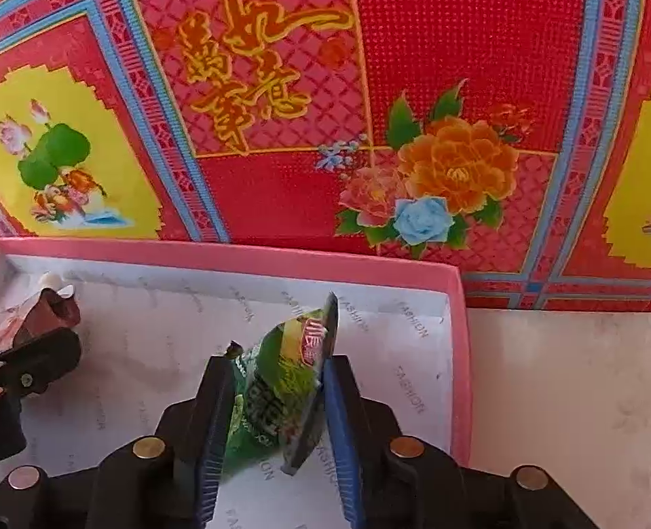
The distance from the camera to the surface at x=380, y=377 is 6.4 inches.
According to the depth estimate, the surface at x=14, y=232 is 7.9 inches from the camera.
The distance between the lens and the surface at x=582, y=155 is 4.6 inches.
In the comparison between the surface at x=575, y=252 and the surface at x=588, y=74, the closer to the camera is the surface at x=588, y=74.
